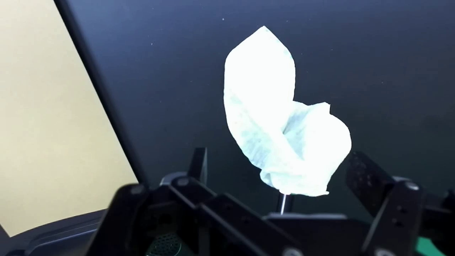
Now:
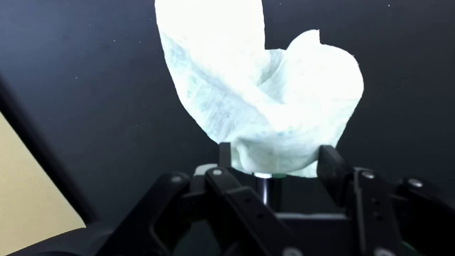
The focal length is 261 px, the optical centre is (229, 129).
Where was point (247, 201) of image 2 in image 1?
on the gripper
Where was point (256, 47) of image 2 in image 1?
[287, 99]
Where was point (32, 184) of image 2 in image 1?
[115, 167]
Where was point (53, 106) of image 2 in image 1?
[141, 118]
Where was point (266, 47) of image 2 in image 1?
[293, 99]
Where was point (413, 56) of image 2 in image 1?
[395, 117]
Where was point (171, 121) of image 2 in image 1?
[218, 138]
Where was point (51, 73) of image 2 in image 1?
[144, 96]
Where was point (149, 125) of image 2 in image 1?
[202, 138]
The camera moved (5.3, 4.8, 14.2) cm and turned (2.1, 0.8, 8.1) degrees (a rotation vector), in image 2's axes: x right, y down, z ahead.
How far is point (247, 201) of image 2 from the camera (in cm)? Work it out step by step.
Same point in image 1: it moves with the camera, so can't triangulate
Estimated depth: about 9.4 cm
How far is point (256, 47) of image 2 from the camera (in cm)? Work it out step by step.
Same point in image 1: (287, 99)
Lens distortion: small
With the camera's turn undone = (287, 99) rotated by (-2.1, -0.8, -8.1) degrees = (279, 101)
Shift in y = 101 - 47 = 54 px
Pixels from centre = 101 - 129 = -28 px
Depth = (focal length * move down - pixels from centre * move ahead) / shift = (261 * 4.8 - (-28) * 14.2) / 54 = (1252.8 - (-397.6)) / 54 = 1650.4 / 54 = 30.6 cm
